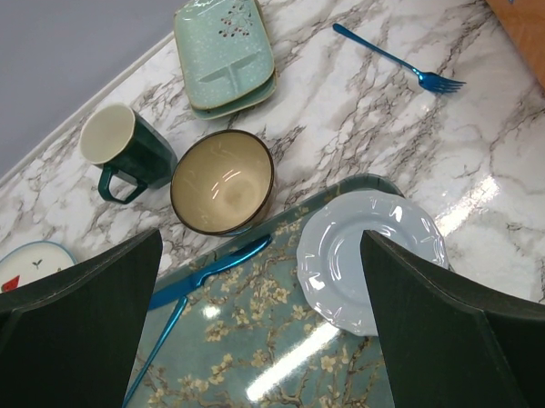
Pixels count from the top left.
In the camera view, which side of the dark green mug, right or left, faces away from the gripper?

left

To push the dark green mug off the nearer of the photo's left and right edges, which side of it do I poke, left or right?

right

